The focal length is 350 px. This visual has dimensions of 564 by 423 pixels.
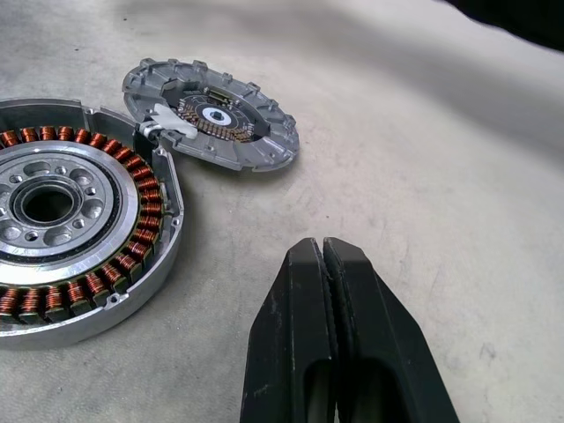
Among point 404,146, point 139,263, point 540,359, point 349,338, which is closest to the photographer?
point 349,338

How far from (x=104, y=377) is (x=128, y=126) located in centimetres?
9.6

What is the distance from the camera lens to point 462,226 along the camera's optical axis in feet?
0.696

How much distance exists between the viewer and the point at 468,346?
0.167 m

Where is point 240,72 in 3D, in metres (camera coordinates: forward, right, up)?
(0.224, -0.024, 0.090)

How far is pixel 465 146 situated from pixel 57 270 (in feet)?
0.882

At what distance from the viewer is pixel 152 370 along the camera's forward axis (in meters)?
0.122

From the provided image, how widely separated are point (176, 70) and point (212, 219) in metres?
0.088

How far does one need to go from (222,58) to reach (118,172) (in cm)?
12.9

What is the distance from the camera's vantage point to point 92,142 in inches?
5.45

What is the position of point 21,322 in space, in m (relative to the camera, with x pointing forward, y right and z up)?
(0.104, -0.077, -0.033)

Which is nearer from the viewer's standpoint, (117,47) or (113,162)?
(113,162)

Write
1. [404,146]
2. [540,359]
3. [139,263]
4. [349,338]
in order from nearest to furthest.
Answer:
[349,338] → [139,263] → [540,359] → [404,146]

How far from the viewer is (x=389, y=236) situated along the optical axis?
0.622ft

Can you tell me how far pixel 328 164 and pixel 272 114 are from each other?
0.143ft

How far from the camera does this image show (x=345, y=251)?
0.266 feet

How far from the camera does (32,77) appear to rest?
0.569 feet

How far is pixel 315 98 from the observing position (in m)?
0.235

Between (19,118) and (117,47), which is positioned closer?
(19,118)

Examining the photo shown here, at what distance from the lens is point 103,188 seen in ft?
0.417

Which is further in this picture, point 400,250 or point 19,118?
point 400,250

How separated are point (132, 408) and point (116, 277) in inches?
1.72

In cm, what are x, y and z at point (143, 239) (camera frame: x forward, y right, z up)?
(12.5, -4.8, -1.0)
